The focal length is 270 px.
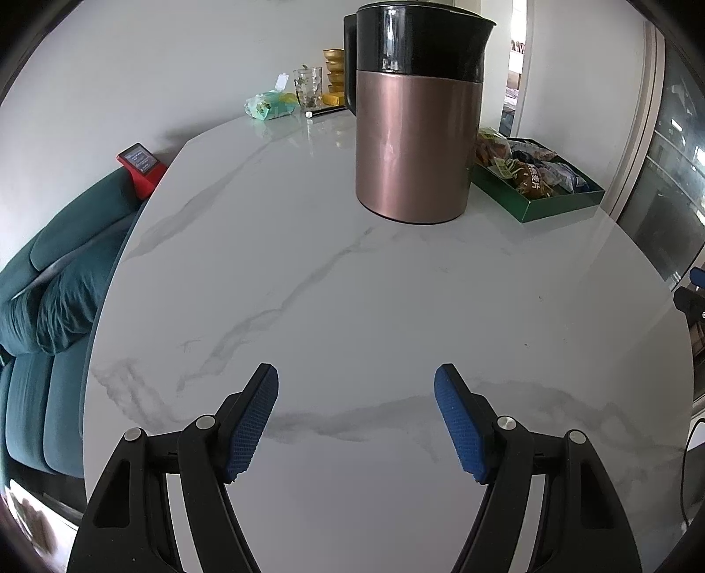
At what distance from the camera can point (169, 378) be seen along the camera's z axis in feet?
0.61

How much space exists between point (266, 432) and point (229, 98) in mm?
1038

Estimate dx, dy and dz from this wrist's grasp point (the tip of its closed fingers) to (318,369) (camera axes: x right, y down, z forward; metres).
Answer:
(-0.026, 0.018, 0.062)

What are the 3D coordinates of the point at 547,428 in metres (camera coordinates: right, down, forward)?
(0.148, 0.100, 0.149)

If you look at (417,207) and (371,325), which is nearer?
(371,325)

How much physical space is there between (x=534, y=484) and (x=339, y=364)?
6.95 inches

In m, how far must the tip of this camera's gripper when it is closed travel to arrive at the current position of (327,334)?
0.08

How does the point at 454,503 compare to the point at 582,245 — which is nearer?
the point at 454,503

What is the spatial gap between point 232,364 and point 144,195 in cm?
85.2

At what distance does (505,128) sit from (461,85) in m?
3.20

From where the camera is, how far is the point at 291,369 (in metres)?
0.19

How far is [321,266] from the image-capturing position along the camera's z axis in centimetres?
25.6

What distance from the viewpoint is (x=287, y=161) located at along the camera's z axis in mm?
418

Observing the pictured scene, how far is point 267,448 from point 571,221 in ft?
1.56

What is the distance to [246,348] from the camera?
8.02 inches

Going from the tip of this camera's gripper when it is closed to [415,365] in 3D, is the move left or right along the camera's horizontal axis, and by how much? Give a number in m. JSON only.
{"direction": "right", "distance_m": 0.046}

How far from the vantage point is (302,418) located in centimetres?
17.0

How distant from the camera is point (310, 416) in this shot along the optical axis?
171 mm

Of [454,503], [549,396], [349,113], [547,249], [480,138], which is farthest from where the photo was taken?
[349,113]

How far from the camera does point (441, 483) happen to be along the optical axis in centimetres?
13.8

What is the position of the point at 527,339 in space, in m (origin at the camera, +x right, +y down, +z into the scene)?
(0.150, 0.036, 0.198)

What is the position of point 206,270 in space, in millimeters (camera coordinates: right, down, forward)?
(-160, -29, 261)

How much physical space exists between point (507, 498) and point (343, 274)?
0.22 metres

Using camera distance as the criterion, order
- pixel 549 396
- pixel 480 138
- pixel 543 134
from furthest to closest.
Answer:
pixel 543 134, pixel 480 138, pixel 549 396

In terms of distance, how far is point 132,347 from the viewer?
0.20 metres

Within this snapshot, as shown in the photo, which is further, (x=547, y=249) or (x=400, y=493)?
(x=547, y=249)

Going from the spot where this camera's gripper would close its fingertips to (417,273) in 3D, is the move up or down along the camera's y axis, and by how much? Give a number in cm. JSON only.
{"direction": "up", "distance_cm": 5.7}
